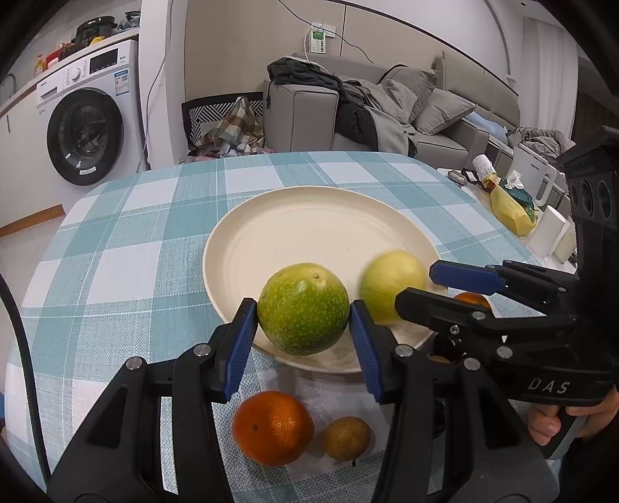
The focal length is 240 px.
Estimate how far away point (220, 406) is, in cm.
13.0
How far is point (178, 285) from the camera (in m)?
0.206
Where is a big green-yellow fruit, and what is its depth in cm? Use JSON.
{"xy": [304, 306], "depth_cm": 9.9}
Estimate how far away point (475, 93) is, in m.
1.727
